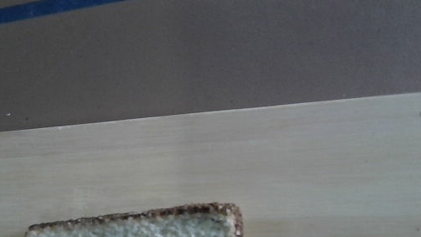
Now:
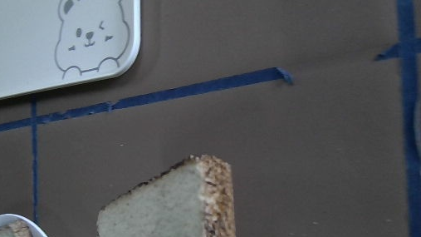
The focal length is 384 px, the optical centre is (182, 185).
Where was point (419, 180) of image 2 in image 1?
out of view
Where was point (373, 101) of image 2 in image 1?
out of view
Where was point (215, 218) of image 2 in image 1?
moved
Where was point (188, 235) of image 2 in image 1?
moved
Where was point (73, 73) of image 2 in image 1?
out of view
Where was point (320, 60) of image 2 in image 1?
out of view
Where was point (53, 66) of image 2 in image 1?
out of view
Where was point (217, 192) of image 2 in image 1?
moved
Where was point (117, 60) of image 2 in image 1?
out of view
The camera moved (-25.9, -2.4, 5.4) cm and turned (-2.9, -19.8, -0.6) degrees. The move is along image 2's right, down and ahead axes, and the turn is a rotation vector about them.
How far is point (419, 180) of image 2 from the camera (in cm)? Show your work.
In image 1: out of view, so can't triangulate
Depth by eye ≈ 25.5 cm
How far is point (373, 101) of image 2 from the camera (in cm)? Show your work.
In image 1: out of view, so can't triangulate
Depth by eye ≈ 27.2 cm
